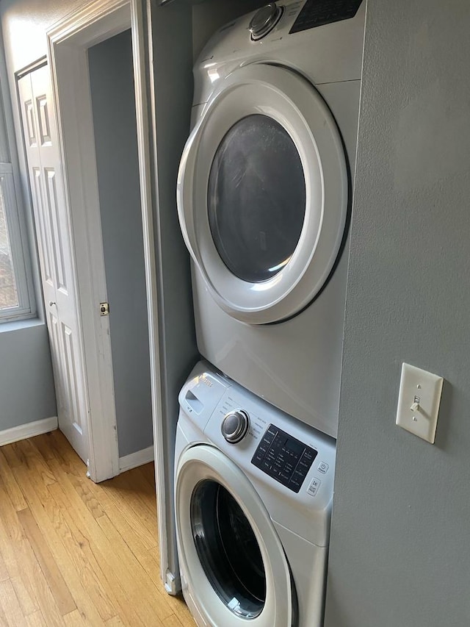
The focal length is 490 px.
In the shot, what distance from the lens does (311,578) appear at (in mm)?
1079

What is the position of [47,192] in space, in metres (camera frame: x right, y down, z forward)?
(-0.86, -0.56, 2.25)

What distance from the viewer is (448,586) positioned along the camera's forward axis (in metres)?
0.80

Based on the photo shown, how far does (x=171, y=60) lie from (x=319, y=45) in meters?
0.53

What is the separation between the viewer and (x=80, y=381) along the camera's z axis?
7.65 feet

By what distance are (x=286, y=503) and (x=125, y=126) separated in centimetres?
169

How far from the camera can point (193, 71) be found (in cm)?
132

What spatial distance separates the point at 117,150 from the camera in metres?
2.10

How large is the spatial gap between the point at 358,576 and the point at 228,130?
100 centimetres

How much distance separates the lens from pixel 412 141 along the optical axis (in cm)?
72

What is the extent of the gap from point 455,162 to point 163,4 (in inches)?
37.9

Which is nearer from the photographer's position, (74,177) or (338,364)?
(338,364)

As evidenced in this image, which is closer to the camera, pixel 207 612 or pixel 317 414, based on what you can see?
pixel 317 414

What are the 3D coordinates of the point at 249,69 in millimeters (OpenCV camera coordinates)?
(31, -526, 1058)

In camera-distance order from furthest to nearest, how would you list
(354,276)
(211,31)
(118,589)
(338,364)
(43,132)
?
(43,132) → (118,589) → (211,31) → (338,364) → (354,276)

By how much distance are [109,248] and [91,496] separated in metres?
1.17

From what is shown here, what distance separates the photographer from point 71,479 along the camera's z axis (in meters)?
2.43

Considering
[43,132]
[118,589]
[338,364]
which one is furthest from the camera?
[43,132]

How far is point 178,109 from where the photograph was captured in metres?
1.35

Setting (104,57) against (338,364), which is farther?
(104,57)

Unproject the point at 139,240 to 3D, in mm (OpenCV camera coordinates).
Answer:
(-436, -334, 2250)

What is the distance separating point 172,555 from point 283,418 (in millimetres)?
892

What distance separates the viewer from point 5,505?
2266 millimetres
